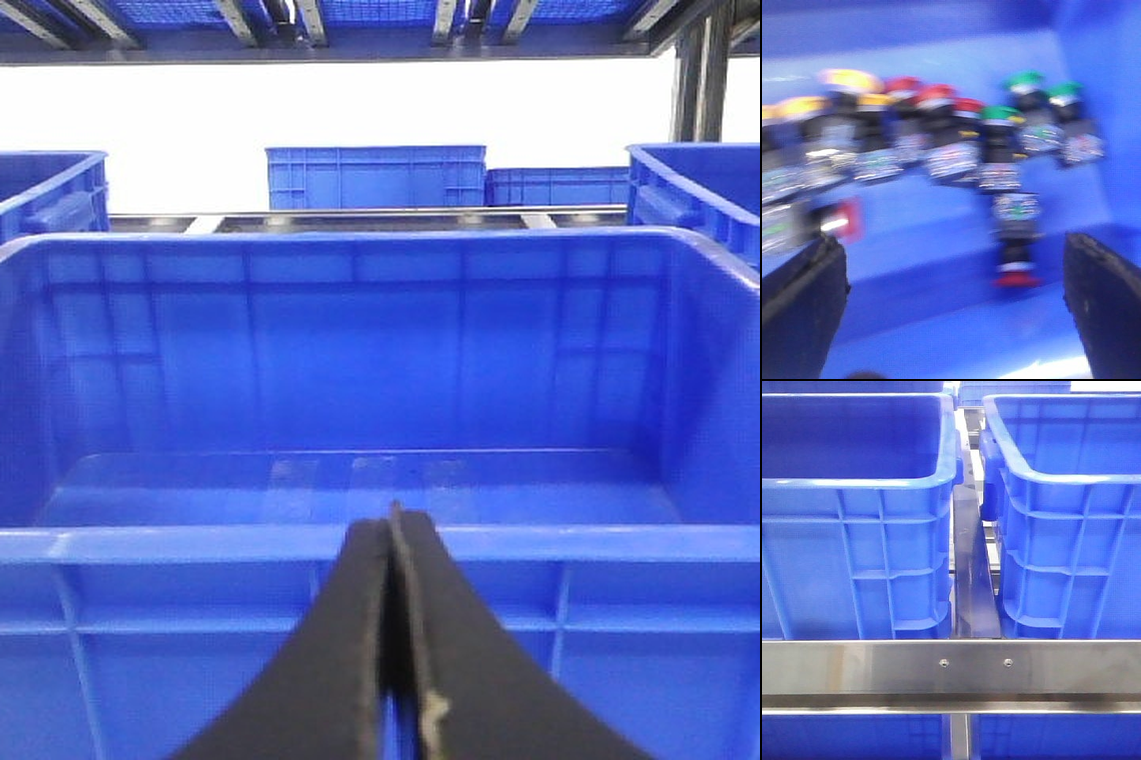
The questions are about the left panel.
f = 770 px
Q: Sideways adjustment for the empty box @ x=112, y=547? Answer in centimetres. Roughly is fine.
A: Left: 7 centimetres
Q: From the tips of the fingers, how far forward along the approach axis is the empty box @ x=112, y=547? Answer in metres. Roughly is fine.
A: About 0.08 metres
